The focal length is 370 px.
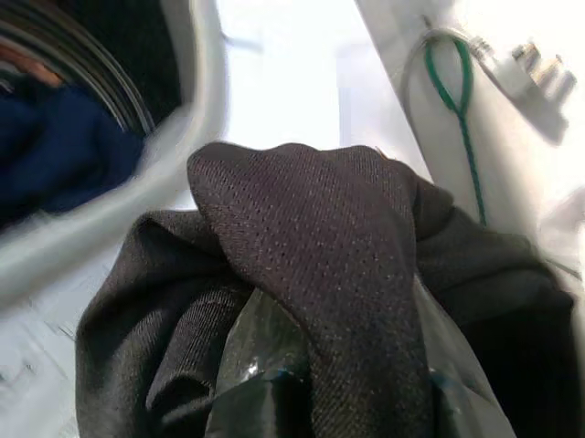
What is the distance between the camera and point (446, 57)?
0.298 metres

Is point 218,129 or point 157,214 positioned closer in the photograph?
point 157,214

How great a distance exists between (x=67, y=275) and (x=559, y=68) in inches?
12.27

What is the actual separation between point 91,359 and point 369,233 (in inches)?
3.03

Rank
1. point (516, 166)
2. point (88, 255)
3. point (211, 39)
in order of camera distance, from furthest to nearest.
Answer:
point (516, 166) > point (211, 39) > point (88, 255)

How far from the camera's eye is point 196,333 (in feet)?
0.270

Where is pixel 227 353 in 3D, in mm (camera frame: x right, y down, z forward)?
(-13, 26, 70)

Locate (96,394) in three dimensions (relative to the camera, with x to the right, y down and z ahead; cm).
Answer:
(-4.8, 4.3, 8.9)

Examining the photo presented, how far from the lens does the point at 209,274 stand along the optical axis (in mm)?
94

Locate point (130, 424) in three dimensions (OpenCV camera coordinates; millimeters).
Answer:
(-36, 45, 81)

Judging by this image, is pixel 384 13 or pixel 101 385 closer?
pixel 101 385

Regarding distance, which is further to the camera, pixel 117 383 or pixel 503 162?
pixel 503 162

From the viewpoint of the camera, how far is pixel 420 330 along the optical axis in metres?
0.056

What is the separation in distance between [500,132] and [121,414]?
0.311m

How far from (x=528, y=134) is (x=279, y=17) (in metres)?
0.202

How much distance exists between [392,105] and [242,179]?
222 millimetres

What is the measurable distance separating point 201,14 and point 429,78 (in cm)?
19.4

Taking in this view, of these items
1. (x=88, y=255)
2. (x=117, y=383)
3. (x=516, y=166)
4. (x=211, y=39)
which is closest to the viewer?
(x=117, y=383)

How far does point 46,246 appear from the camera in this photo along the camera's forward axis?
14.4 centimetres

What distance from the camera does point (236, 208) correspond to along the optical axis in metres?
0.061

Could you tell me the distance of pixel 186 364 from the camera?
3.08 inches

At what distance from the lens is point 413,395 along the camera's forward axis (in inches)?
2.11

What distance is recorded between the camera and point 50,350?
14.7 cm
